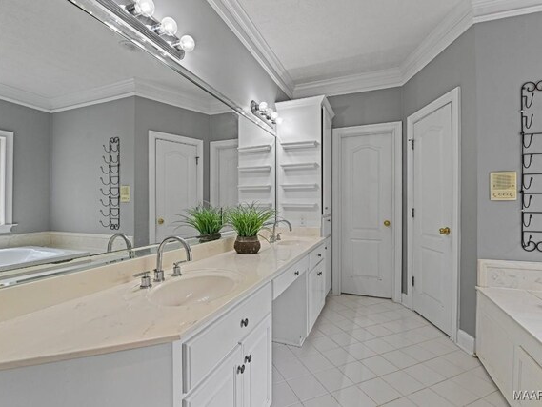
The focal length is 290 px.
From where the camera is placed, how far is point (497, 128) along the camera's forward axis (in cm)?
211

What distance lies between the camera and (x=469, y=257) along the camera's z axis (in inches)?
89.1

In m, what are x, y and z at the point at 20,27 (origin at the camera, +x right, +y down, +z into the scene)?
(-0.83, -0.58, 0.96)

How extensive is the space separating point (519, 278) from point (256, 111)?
240 centimetres

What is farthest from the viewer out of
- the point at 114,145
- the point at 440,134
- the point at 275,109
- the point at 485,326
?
the point at 275,109

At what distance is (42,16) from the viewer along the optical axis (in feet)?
3.33

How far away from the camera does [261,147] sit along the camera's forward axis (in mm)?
2794

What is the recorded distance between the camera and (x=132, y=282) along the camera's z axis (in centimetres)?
130

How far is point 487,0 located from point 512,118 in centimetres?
86

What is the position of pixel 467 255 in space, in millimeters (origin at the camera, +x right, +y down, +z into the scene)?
(1525, 407, 2286)

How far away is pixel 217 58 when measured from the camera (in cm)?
209

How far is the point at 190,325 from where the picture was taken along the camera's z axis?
2.84ft

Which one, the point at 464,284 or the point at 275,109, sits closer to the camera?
the point at 464,284

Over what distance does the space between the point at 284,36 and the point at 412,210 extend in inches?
83.9

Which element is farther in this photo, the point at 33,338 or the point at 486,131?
the point at 486,131

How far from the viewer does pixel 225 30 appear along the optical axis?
7.25ft

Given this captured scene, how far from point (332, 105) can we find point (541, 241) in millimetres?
2445

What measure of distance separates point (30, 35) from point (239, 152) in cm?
154

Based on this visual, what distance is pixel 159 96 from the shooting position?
61.8 inches

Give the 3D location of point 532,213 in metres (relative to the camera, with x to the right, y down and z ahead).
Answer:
(1.81, 0.07, 2.04)

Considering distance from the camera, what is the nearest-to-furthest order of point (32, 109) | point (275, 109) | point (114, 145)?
point (32, 109), point (114, 145), point (275, 109)

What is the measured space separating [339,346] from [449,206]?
1.49m
